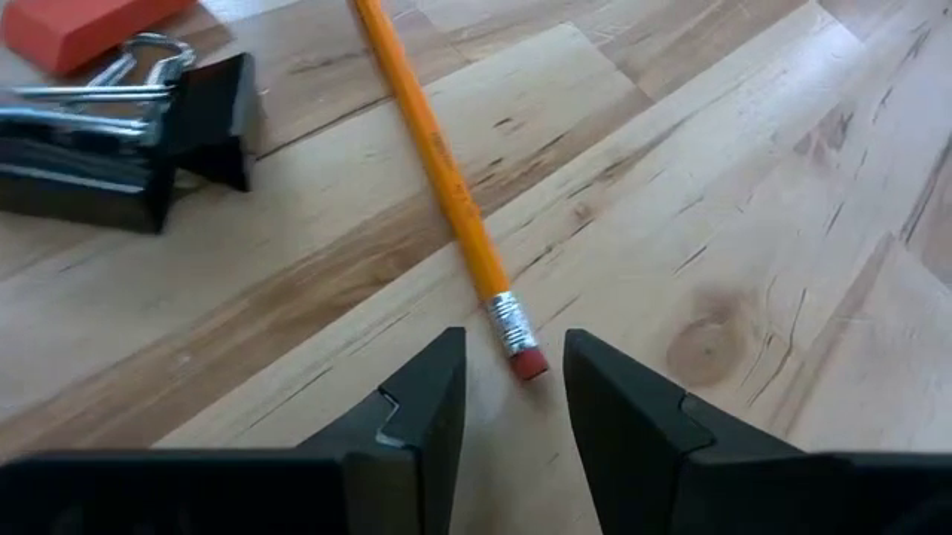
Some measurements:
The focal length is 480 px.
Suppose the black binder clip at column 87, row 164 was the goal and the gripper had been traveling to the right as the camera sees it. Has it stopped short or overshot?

overshot

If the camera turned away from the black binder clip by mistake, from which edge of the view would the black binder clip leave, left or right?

left

